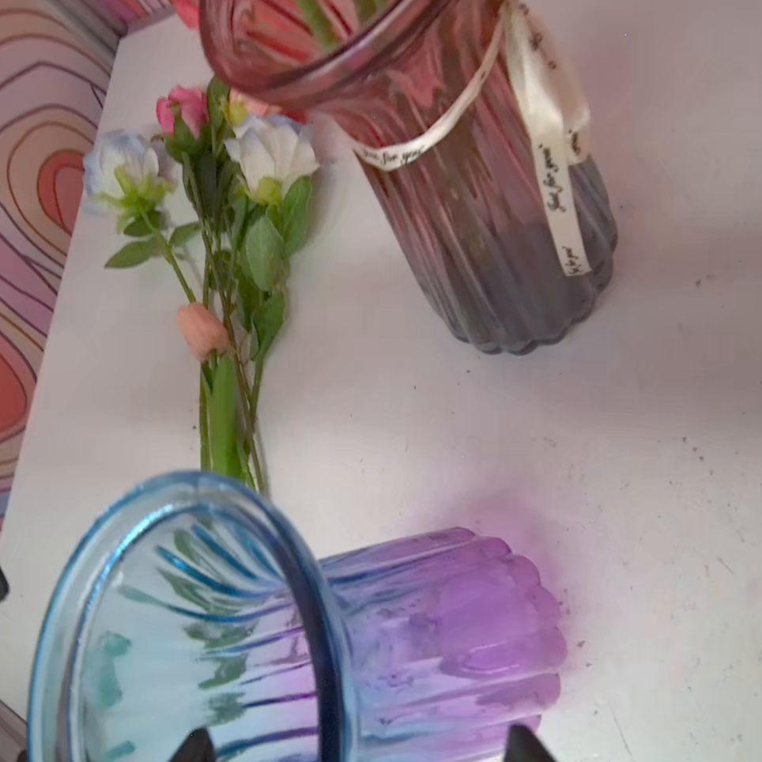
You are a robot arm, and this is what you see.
A hand sweeping in sideways from the right side of the frame would come level with which one first, the pale blue-white rose seen at 271,150 or the vase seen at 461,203? the vase
In Hebrew reading order, which of the pale blue-white rose seen at 271,150 or the vase would be read last? the pale blue-white rose
